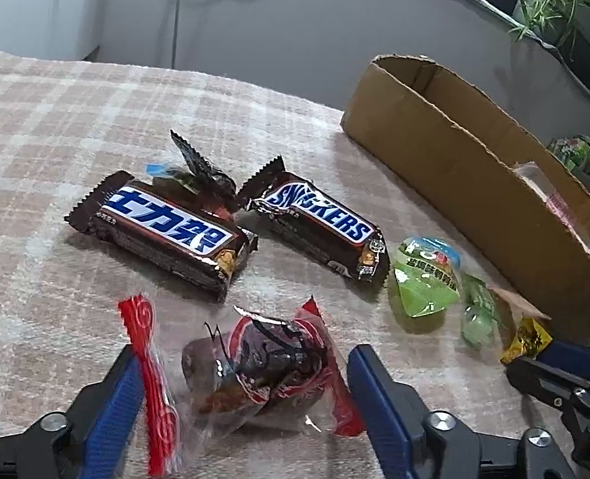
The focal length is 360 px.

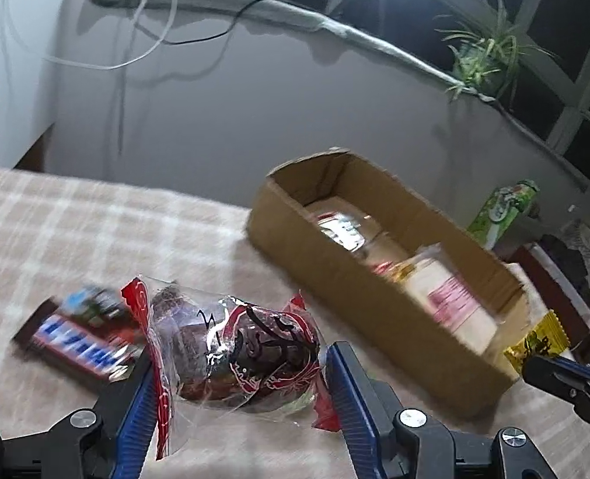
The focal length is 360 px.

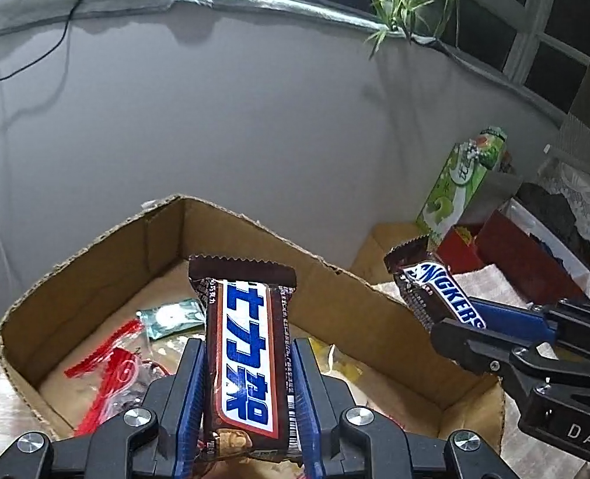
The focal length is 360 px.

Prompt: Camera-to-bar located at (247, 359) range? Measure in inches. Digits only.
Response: 4.1

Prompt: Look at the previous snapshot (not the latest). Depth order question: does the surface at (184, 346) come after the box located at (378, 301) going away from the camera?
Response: No.

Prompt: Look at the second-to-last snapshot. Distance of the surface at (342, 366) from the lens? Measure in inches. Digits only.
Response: 3.9

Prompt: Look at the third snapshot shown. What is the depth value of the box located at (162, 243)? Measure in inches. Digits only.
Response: 9.7

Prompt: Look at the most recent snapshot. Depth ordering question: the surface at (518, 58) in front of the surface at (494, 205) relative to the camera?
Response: No.

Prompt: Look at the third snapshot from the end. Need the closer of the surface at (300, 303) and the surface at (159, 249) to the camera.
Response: surface at (159, 249)

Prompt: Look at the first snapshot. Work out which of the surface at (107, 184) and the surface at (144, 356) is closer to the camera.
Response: surface at (144, 356)

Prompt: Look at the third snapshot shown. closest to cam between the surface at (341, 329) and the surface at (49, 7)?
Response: surface at (341, 329)

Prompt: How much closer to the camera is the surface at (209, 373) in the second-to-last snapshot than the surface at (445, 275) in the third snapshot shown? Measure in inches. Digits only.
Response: 3.2

